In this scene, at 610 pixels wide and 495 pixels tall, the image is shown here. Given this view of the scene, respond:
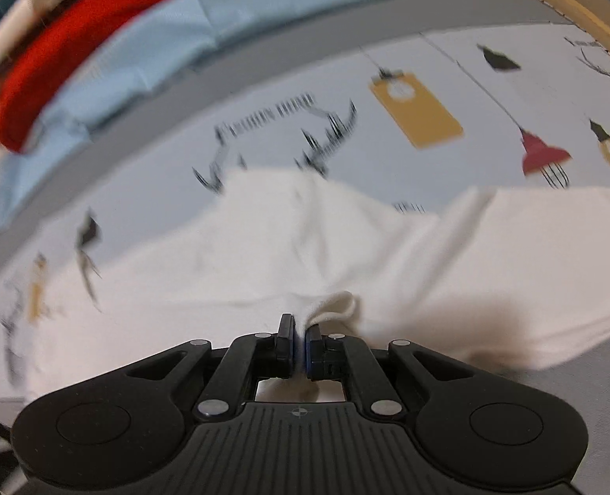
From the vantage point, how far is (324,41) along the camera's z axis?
0.355 m

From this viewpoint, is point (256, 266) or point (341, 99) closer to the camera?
point (256, 266)

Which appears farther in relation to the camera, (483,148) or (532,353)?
(483,148)

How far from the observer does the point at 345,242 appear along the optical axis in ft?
0.686

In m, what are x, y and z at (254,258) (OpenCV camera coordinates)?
(-0.038, 0.008, 0.216)

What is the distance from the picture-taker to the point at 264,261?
211mm

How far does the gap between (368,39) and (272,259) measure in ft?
1.158

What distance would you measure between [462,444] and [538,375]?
0.150 m

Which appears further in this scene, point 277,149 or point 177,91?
point 177,91

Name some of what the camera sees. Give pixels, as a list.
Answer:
- white garment (303, 242)

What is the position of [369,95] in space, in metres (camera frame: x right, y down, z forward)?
(0.072, -0.170, 0.286)

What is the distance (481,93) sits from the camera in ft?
0.815

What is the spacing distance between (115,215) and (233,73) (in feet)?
0.897

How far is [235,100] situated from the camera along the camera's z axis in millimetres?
348

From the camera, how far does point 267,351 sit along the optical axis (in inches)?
3.83

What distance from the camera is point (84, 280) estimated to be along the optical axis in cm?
30.8

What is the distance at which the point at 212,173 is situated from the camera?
30.4 centimetres

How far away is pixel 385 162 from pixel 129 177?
0.347 m
